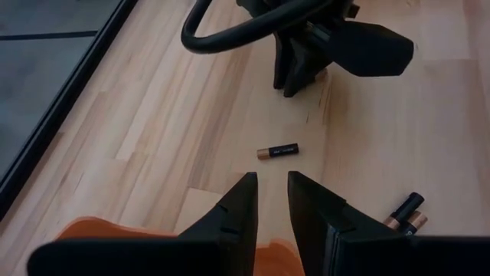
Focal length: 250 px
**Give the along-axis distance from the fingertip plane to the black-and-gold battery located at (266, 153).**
Roughly 5.5 in

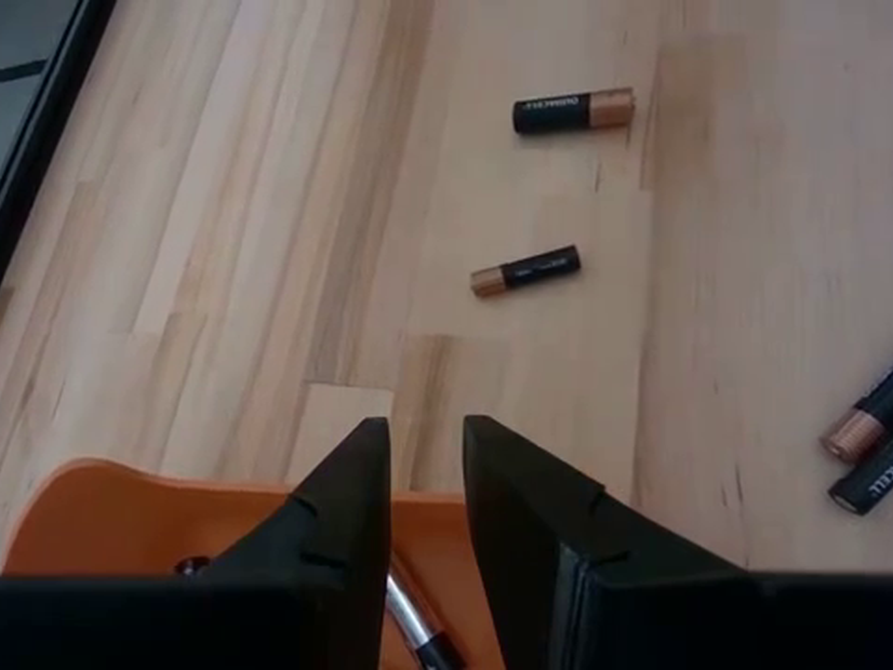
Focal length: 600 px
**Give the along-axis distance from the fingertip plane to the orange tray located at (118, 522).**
Roughly 3.5 in

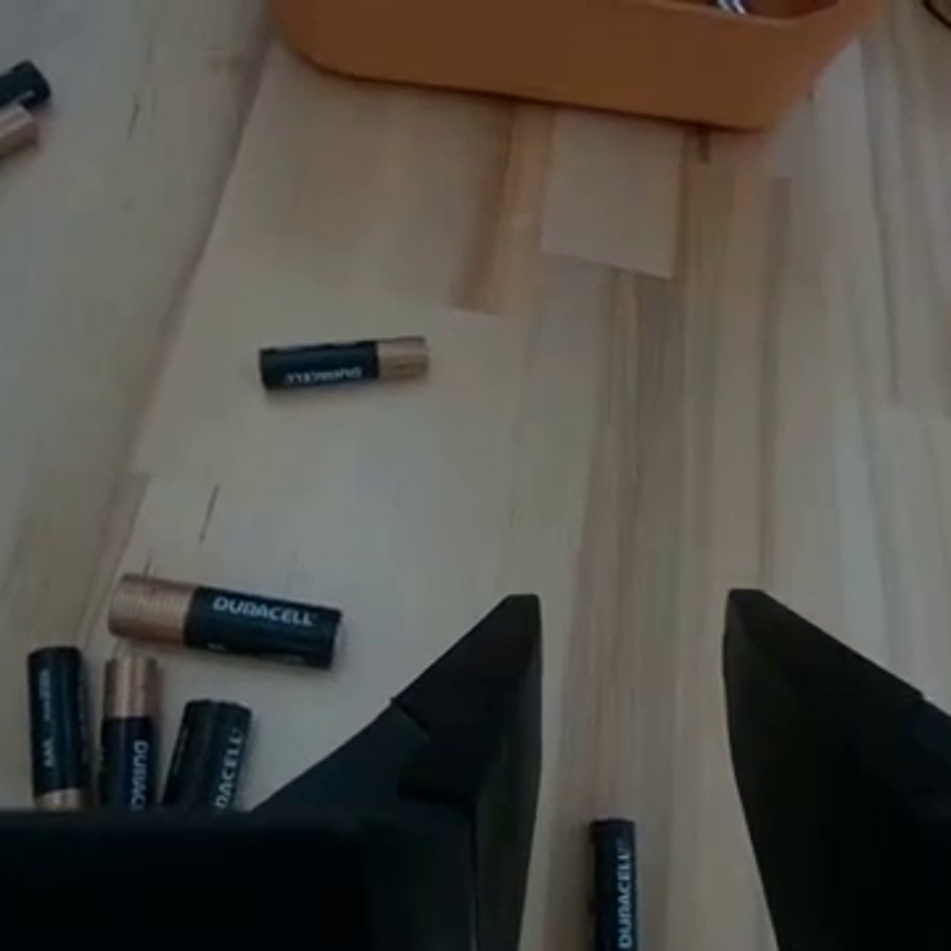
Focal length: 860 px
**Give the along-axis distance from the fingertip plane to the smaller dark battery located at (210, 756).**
Roughly 1.9 in

